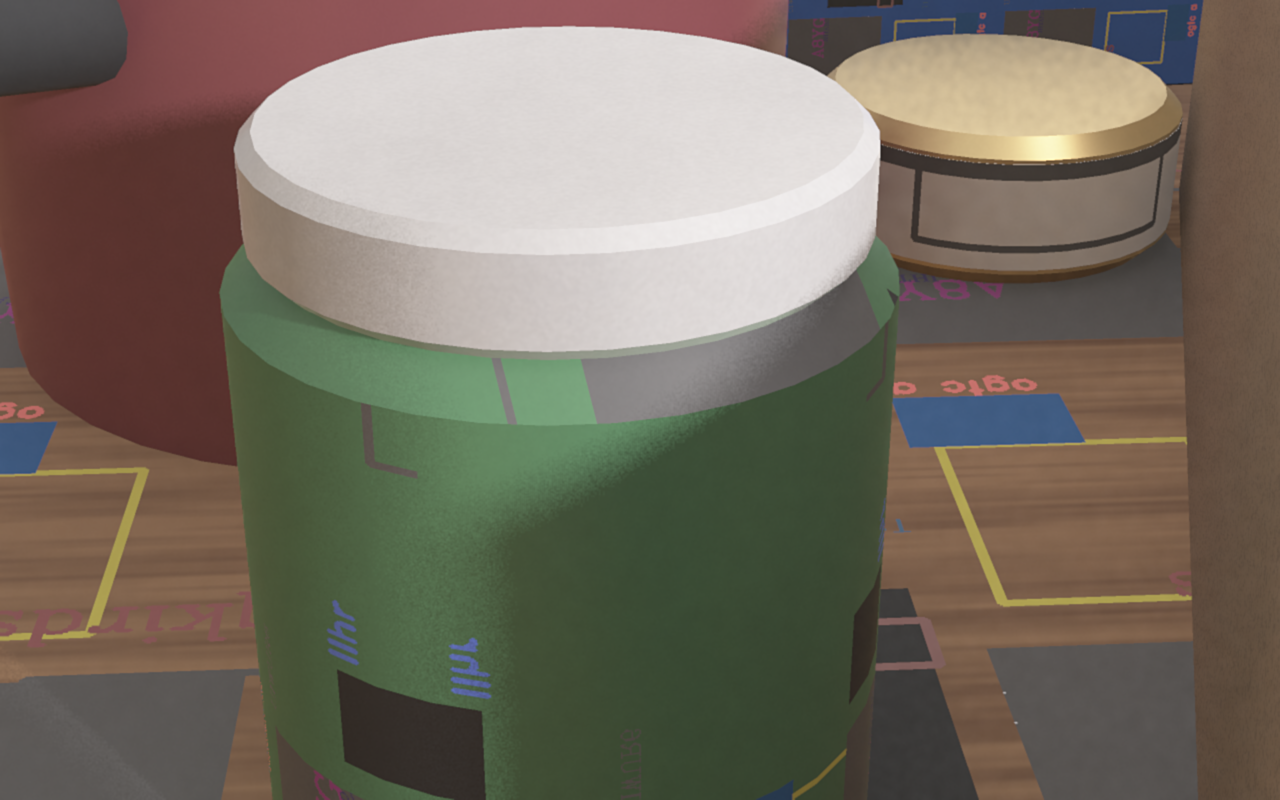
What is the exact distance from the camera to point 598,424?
0.21 meters

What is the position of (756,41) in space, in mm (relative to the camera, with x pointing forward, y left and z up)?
(383, -22, 69)

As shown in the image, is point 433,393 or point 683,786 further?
point 683,786

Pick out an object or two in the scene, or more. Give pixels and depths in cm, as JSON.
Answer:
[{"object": "jar", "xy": [563, 420], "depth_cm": 21.0}]

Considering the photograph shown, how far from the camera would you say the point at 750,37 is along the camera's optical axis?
37.9 cm

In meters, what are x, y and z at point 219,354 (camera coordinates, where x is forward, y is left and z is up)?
(0.365, 0.077, 0.008)

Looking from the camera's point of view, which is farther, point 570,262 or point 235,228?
point 235,228

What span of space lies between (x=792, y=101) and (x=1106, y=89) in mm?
244

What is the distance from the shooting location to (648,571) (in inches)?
8.66

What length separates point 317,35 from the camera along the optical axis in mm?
333

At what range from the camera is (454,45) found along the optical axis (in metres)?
0.26

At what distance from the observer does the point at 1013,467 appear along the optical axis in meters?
0.38

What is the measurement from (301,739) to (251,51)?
0.444ft

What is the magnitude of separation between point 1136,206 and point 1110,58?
5.4cm

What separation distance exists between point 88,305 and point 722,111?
0.585 ft

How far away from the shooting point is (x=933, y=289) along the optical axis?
45.0cm

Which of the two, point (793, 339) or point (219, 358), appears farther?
point (219, 358)

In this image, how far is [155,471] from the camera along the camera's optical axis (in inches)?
14.75
